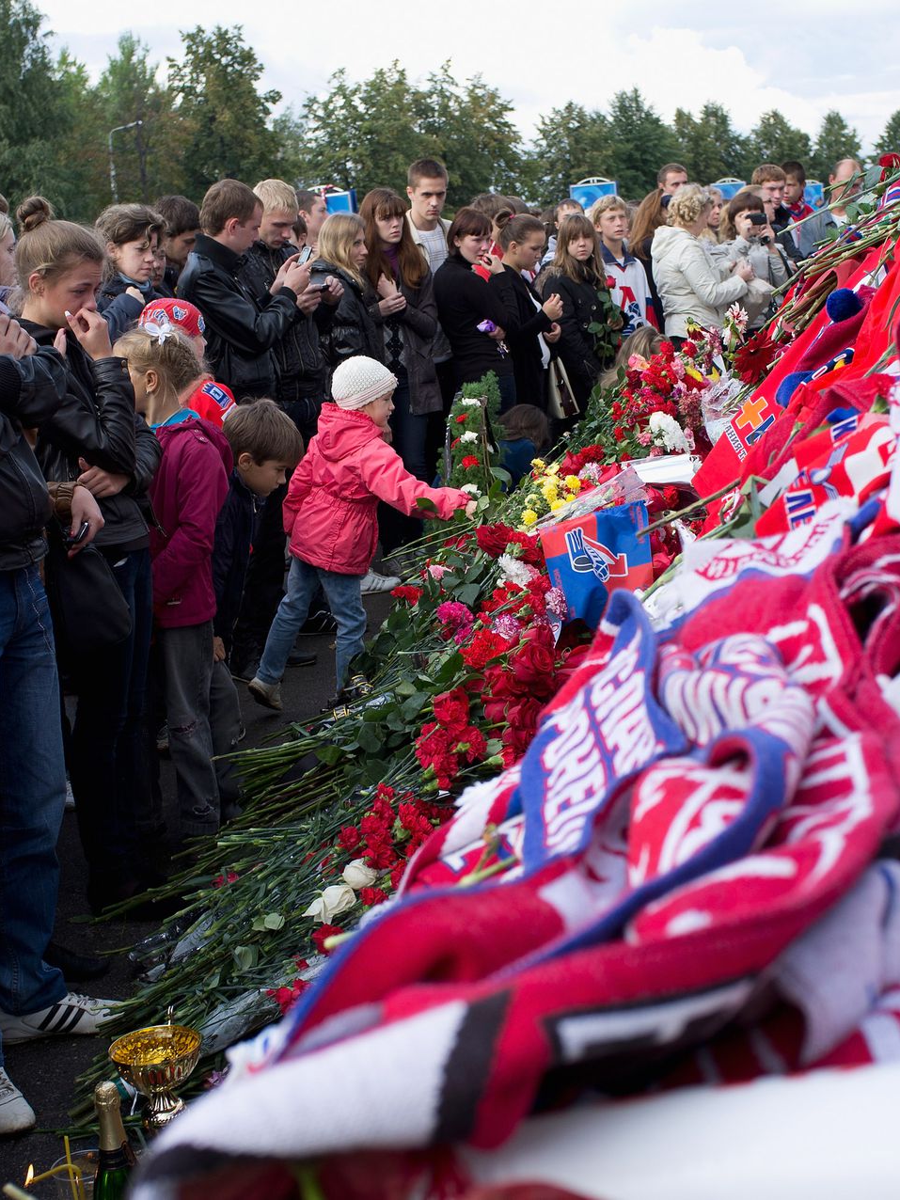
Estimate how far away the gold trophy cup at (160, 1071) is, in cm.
243.2
